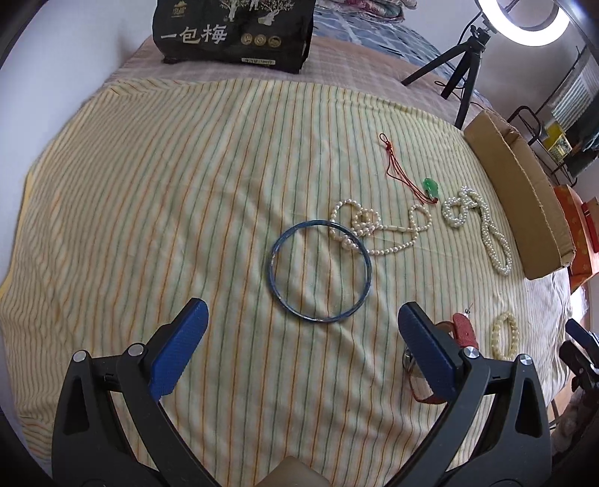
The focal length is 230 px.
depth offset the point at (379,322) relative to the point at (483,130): -8.9 cm.
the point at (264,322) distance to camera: 13.4 cm.
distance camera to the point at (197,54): 23.0 cm.
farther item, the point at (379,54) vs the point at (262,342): The point at (379,54).
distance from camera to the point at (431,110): 29.6 cm.
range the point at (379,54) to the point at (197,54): 37.8 cm.
